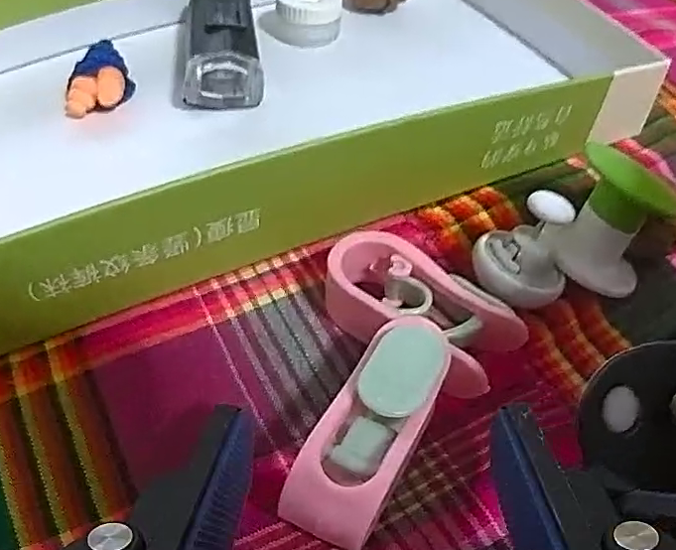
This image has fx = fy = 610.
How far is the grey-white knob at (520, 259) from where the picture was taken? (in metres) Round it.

The grey-white knob at (520, 259) sits 0.15 metres from the camera.

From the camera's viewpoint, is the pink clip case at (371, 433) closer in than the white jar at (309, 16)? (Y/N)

Y

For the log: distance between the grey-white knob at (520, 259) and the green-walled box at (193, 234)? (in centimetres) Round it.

The grey-white knob at (520, 259) and the green-walled box at (193, 234) sit about 8 centimetres from each other.

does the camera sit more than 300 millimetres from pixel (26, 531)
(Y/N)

N

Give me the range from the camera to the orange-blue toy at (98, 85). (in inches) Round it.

The orange-blue toy at (98, 85) has a depth from the camera of 8 inches.

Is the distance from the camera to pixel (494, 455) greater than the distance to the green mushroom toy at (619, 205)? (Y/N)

N

